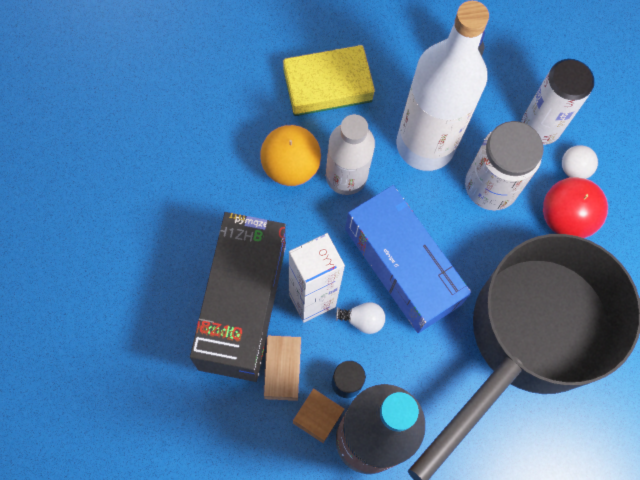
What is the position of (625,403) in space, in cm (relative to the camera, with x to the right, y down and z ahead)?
(35.8, 19.1, 102.3)

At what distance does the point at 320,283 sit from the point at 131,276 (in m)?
0.28

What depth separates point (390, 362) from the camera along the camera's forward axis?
1.03 metres

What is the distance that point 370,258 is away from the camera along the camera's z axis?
1042mm

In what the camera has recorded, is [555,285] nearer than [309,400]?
No

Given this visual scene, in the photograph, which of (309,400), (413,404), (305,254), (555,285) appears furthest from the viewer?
(555,285)

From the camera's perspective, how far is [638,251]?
1.08m

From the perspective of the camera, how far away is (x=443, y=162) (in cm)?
108.9

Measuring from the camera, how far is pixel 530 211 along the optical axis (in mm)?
1091

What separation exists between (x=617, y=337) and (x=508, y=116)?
0.31 meters

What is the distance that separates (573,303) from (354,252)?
27.1 centimetres

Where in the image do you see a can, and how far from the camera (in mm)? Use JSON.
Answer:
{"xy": [559, 98], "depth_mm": 999}

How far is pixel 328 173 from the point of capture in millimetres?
1063

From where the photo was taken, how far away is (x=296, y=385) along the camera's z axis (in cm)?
98.8

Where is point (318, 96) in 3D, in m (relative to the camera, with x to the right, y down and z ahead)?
(-0.002, -0.180, 1.094)

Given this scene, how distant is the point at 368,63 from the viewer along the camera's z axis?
114.5cm

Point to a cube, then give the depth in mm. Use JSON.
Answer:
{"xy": [318, 415], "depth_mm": 967}

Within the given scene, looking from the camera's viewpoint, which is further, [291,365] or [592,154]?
[592,154]

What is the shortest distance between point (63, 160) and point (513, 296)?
0.58 metres
